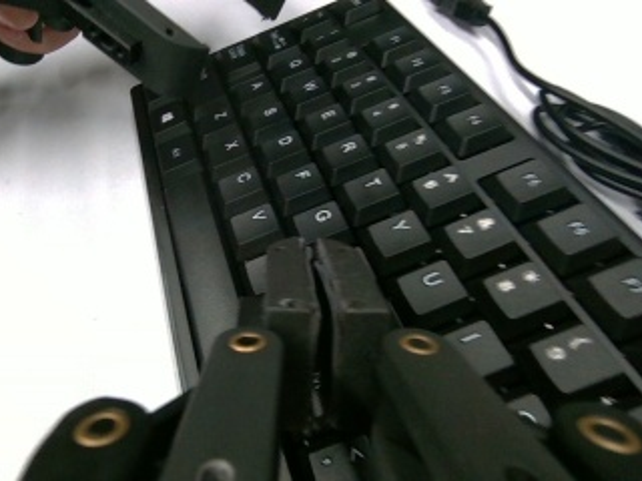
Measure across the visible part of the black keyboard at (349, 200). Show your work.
Real size: about 15.8 cm
Endpoints: (148, 173), (641, 241)
Size in pixels = sqrt((641 - 148)^2 + (241 - 173)^2) = 498 px
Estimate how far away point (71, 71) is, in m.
0.260
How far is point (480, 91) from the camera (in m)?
0.155
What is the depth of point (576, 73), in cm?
17.5
